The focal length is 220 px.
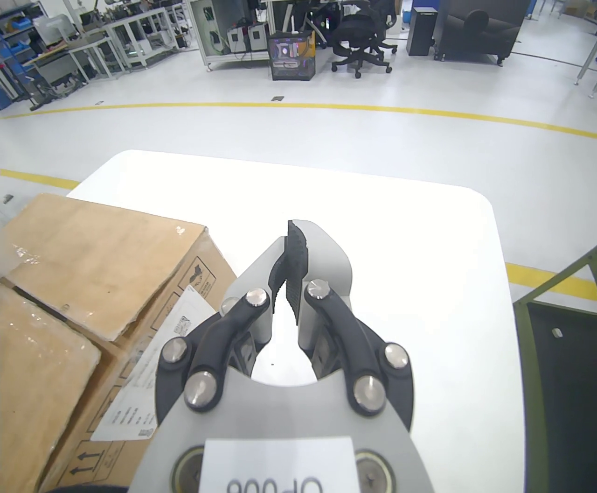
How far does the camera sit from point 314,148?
1617mm

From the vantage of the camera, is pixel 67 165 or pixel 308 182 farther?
pixel 67 165

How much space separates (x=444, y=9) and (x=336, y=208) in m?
3.301

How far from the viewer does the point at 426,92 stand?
1924 mm

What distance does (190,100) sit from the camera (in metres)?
2.499

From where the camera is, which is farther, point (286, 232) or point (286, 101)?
point (286, 101)

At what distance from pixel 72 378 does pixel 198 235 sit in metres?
0.136

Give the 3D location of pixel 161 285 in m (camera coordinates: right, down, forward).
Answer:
(-0.106, 0.039, 0.187)

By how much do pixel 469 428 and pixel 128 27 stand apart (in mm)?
5610

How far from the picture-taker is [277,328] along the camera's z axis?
0.310 metres

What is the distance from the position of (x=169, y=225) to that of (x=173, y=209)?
0.966 feet

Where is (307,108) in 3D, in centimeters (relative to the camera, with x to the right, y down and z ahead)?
(17.9, -118.8, 200.2)

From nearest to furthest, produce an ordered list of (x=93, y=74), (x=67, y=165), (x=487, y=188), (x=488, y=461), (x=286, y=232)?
(x=488, y=461), (x=286, y=232), (x=487, y=188), (x=67, y=165), (x=93, y=74)

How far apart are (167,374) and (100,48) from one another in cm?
584.6

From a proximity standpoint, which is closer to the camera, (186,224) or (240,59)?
(186,224)

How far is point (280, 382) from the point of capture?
0.272 metres

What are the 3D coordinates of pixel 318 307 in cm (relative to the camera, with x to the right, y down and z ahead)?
(1.1, 2.5, 8.2)

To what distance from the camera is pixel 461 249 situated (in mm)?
340

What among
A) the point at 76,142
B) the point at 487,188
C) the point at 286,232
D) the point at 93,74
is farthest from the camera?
the point at 93,74

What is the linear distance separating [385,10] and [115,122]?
315.4cm

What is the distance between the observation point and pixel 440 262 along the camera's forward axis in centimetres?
33.3

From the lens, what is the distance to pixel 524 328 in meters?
0.609

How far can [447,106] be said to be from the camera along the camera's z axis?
175.1 centimetres
